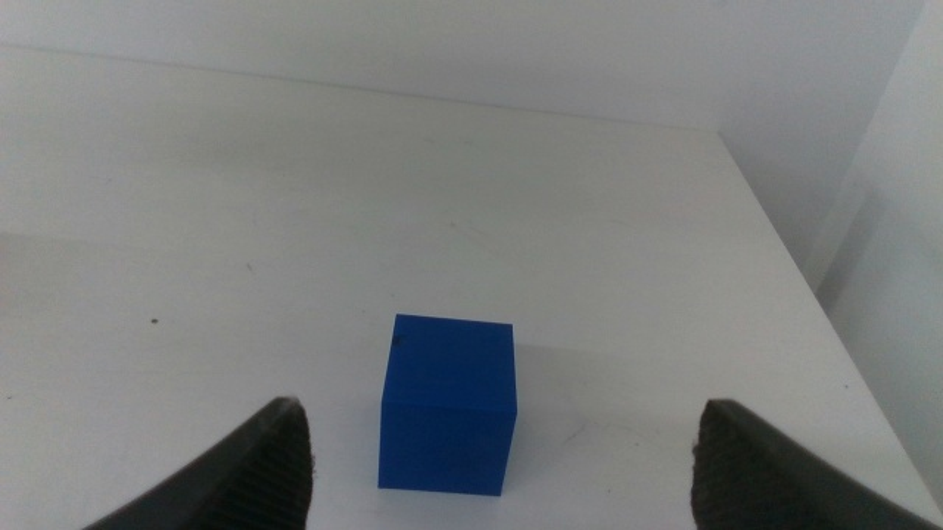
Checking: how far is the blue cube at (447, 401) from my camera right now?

It's 24.0 centimeters away.

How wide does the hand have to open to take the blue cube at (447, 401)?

Something like 4.8 centimeters.

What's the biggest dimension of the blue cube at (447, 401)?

About 6.9 centimeters, I think.

